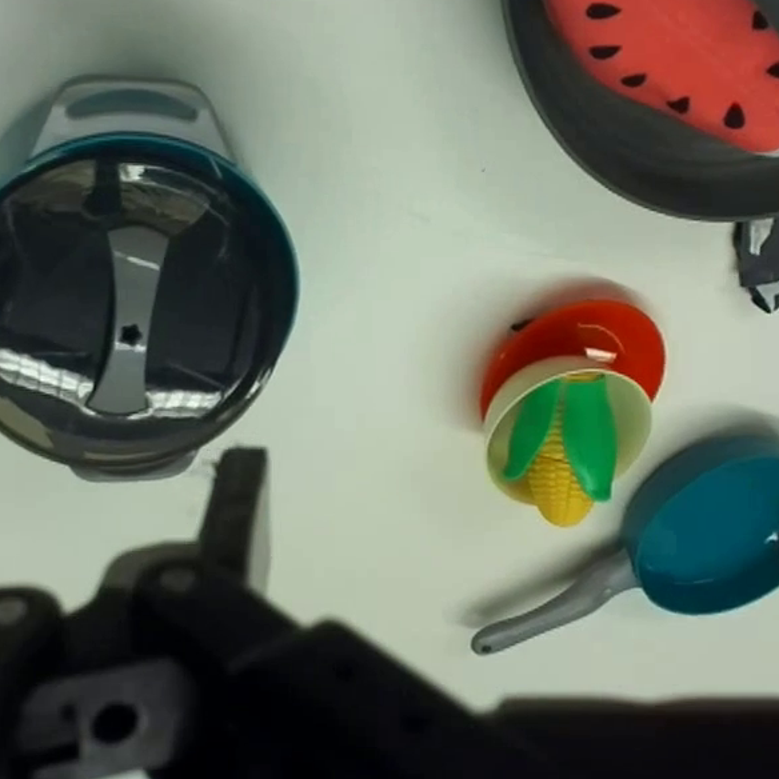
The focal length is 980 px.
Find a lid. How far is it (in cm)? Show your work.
Pixel: (124, 278)
Endpoints: (8, 184), (233, 421)
Size in pixels = √((233 - 8)² + (421 - 184)²) = 327 px
Actual size ≈ 11.4 cm
Distance = focal length · actual size / size in pixels = 980 · 11.4 / 327 = 34.2 cm
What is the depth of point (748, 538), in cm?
58.7
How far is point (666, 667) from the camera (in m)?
0.655
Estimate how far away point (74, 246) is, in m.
0.313
